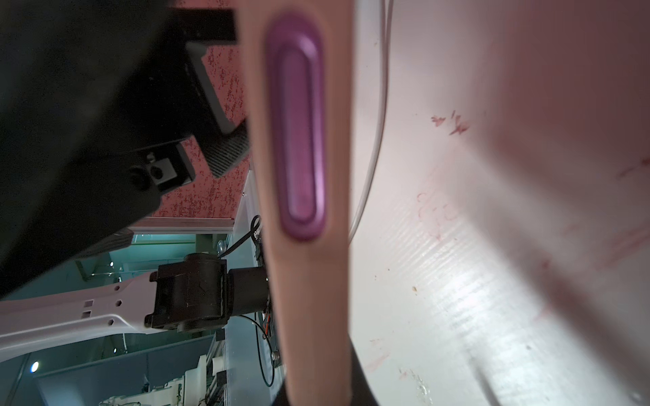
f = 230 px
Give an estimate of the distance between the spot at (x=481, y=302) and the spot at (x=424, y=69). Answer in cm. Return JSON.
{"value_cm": 13.3}
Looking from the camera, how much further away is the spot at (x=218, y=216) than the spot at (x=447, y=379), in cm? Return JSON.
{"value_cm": 56.2}
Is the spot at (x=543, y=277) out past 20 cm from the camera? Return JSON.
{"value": false}
